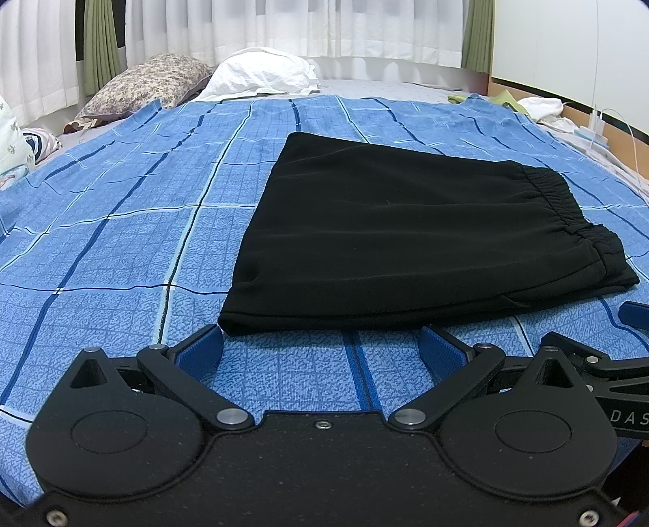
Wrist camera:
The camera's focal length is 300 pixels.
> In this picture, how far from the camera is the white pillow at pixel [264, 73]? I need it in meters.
0.965
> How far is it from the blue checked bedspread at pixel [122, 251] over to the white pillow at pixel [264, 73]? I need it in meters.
1.013
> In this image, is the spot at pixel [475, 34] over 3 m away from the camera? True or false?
False
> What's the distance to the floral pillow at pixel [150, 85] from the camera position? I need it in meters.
0.881
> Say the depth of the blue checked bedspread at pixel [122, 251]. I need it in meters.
0.209
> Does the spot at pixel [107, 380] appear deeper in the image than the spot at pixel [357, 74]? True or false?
False
